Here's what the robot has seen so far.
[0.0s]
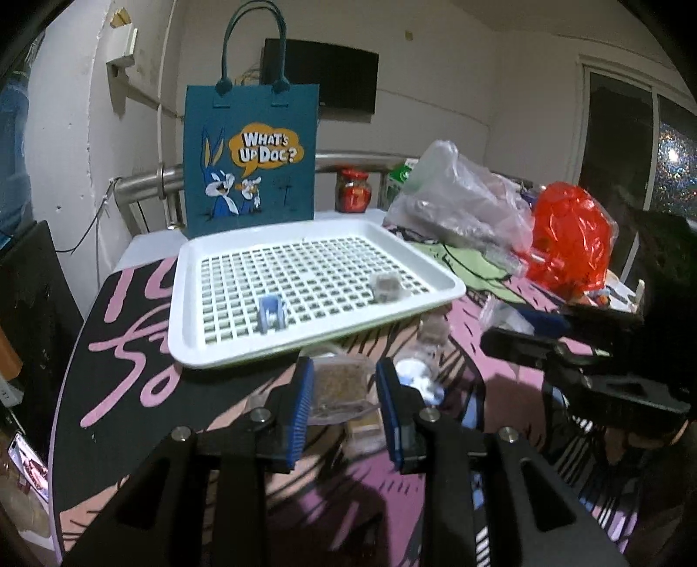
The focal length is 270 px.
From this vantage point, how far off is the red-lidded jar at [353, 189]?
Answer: Around 0.594 m.
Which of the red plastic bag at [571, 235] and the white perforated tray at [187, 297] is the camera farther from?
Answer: The red plastic bag.
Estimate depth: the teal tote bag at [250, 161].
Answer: Around 0.438 m.
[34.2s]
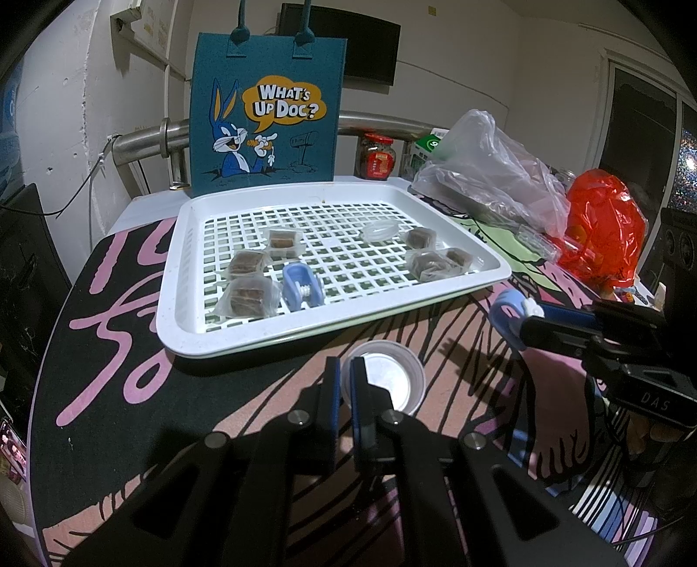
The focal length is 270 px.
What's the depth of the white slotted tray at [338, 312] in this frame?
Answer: Around 0.162 m.
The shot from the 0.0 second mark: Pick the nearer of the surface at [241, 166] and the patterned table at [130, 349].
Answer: The patterned table at [130, 349].
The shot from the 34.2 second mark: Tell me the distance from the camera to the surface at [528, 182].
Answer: Around 0.383 m.
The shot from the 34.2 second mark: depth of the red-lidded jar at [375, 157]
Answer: Around 0.518 m.
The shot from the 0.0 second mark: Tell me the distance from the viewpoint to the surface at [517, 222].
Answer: Around 0.396 m.
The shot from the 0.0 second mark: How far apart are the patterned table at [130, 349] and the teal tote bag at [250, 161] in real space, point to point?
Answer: Around 0.388 m.
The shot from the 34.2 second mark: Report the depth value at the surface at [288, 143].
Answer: Around 0.405 m.
